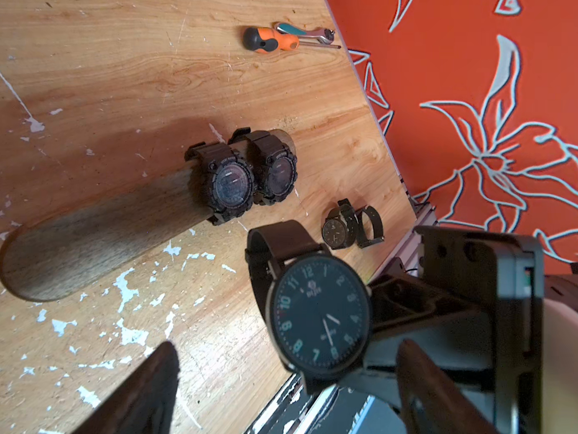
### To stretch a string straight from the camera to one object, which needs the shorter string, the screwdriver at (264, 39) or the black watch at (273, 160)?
The black watch.

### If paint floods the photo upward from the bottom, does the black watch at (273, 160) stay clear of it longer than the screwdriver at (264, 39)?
No.

